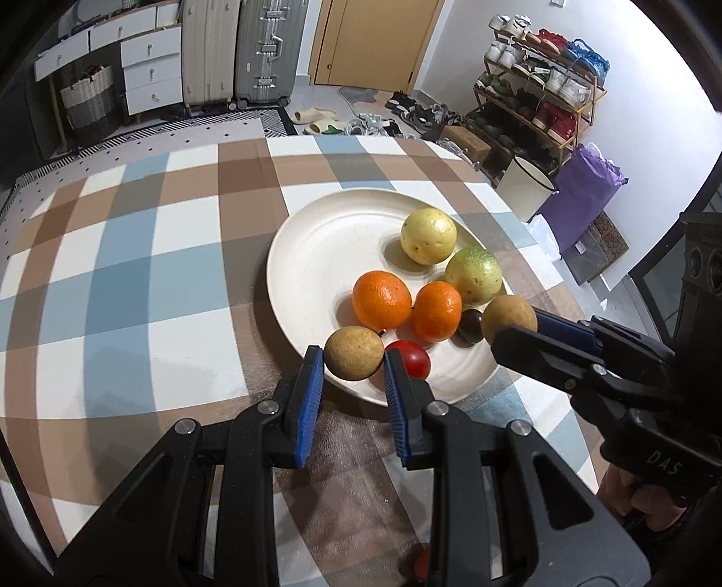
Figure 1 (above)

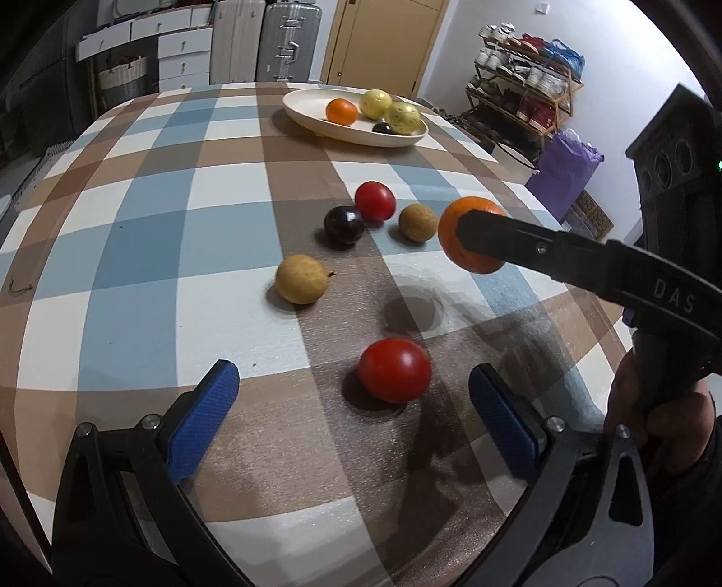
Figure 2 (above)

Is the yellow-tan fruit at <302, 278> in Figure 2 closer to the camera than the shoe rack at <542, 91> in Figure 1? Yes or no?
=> Yes.
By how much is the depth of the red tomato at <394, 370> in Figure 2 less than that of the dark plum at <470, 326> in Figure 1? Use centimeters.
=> 8.6
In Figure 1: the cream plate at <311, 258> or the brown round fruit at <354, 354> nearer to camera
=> brown round fruit
